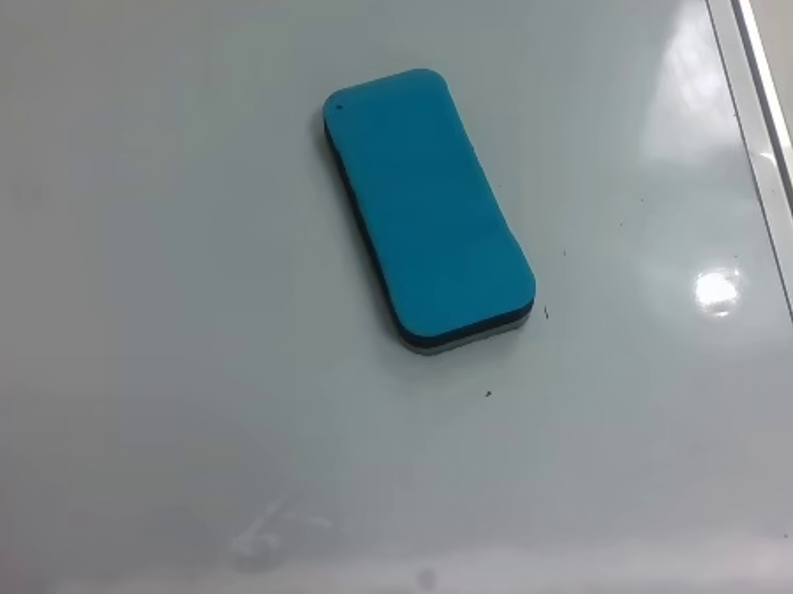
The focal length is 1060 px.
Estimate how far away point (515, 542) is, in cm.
33.5
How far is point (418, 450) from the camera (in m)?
0.35
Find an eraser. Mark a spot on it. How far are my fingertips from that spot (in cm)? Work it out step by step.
Where the fingertips would meet: pixel (444, 450), depth: about 12.0 cm
Eraser: pixel (425, 207), depth: about 38.6 cm
Ahead = object depth - fingertip depth = 38.6 - 12.0 = 26.6 cm
Right of the fingertips: about 0.4 cm
Down from the fingertips: about -2.0 cm
Distance = sqrt(ahead^2 + right^2 + down^2) = sqrt(26.6^2 + 0.4^2 + (-2.0)^2) = 26.7 cm
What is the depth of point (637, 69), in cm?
44.7
